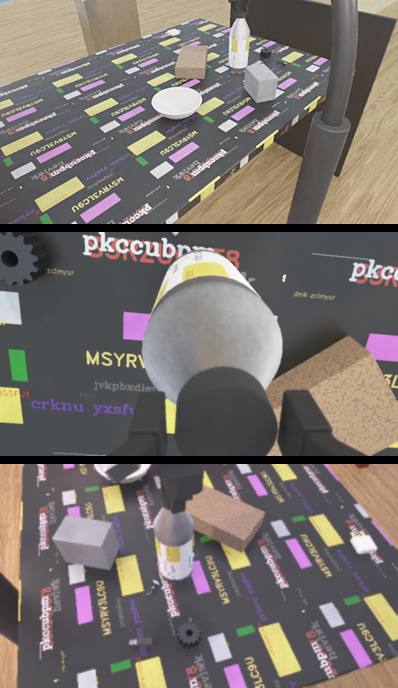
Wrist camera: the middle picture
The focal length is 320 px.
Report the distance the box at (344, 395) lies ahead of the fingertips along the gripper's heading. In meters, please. It's 0.137 meters.
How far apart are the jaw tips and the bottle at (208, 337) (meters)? Around 0.029 meters to the bottle at (208, 337).
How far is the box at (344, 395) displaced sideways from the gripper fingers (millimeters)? Close to 114 millimeters right.
